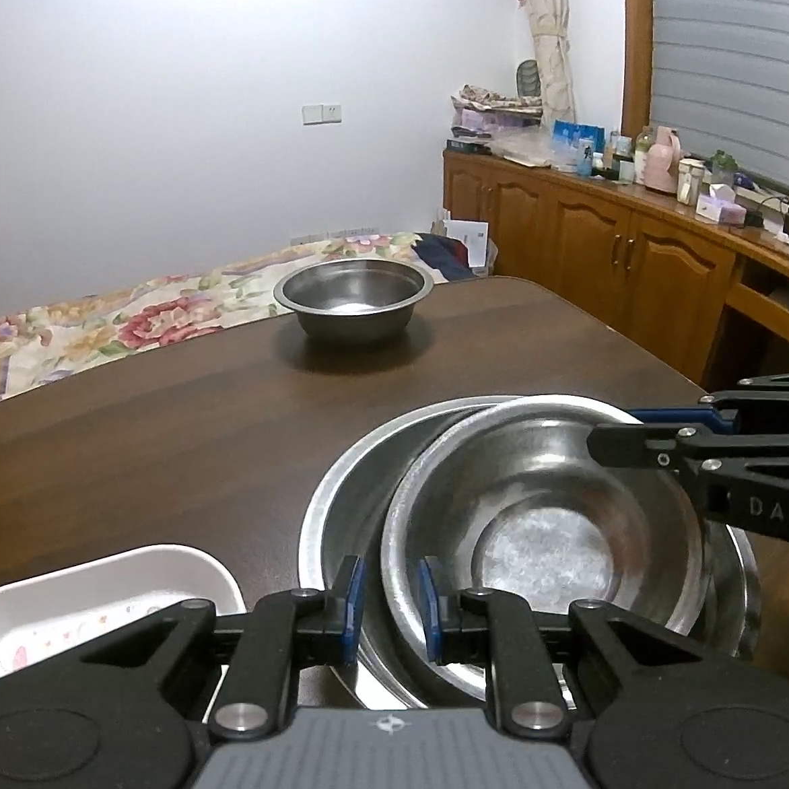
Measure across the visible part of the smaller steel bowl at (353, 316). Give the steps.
Actual size ≈ 10.7 cm
Edge pixels: (277, 301), (417, 301)
Apparent size = 417 − 277 = 140 px
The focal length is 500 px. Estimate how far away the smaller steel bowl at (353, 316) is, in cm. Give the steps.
Distance = focal length × actual size ÷ apparent size = 500 × 10.7 ÷ 140 = 38.2 cm
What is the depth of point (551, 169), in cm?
155.2
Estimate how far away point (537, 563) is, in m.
0.189
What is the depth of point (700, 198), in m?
1.097
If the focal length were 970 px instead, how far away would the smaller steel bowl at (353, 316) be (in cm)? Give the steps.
Distance = focal length × actual size ÷ apparent size = 970 × 10.7 ÷ 140 = 74.1 cm
